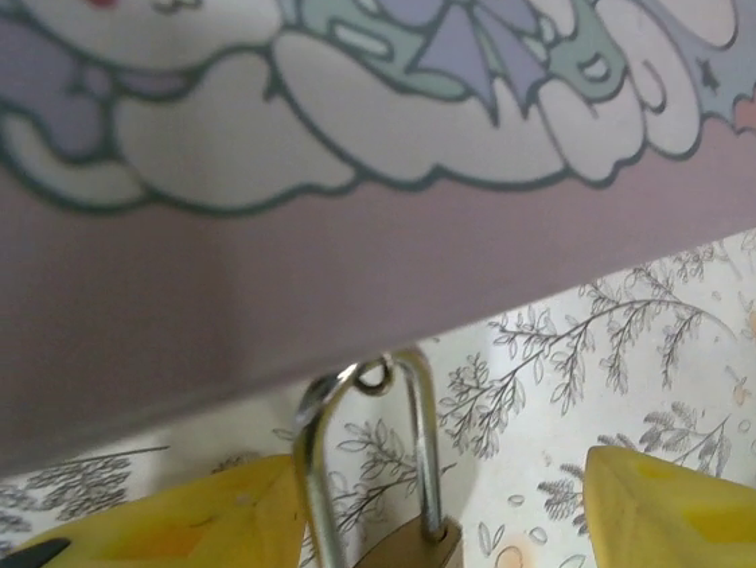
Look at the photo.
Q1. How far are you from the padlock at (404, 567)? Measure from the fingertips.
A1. 2.0 centimeters

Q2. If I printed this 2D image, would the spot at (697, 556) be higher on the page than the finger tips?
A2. no

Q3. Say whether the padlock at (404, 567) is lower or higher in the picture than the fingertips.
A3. lower

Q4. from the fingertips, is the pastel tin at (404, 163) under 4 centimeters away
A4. no

